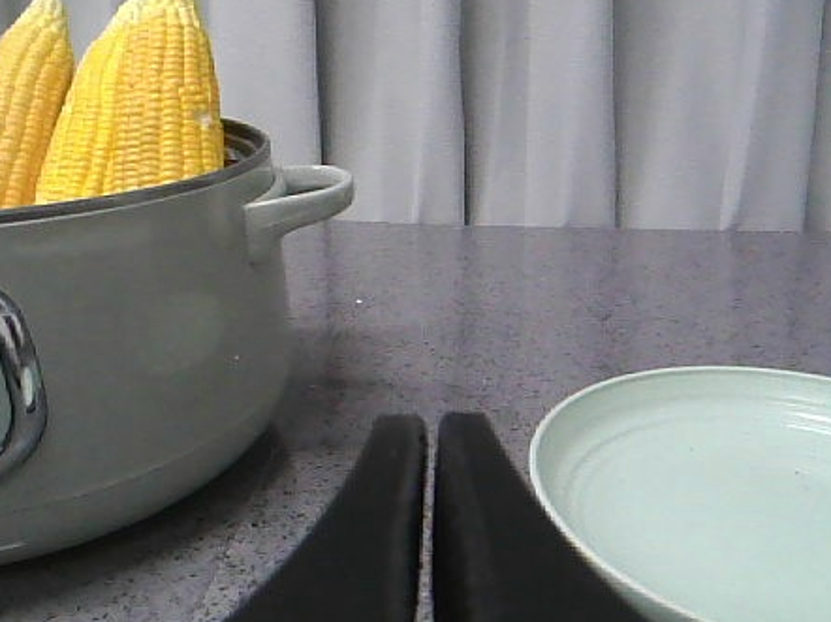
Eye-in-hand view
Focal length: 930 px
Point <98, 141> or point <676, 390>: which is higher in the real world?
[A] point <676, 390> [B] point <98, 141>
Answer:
[B]
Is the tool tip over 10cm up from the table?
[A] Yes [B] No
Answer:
[A]
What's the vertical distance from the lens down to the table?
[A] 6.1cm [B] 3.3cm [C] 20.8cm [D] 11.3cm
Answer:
[C]
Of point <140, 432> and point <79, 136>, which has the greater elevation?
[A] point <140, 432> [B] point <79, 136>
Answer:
[B]
